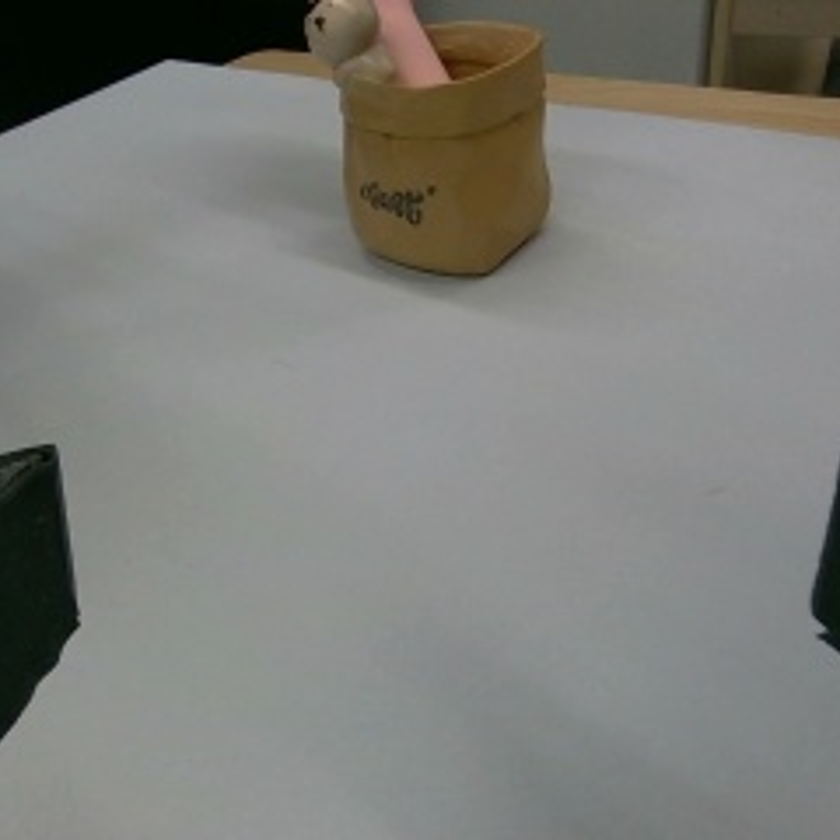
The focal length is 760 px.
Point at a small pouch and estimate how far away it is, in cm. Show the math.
Location: (442, 145)
Edges: (343, 153), (539, 146)
Size in the image = √((539 − 343)² + (153 − 146)²) = 196 px
Physical size ≈ 7.5 cm
Depth = focal length × physical size / size in the image = 760 × 7.5 / 196 = 29.1 cm
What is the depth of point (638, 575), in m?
0.184
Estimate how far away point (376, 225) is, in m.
0.308
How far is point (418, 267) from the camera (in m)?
0.311
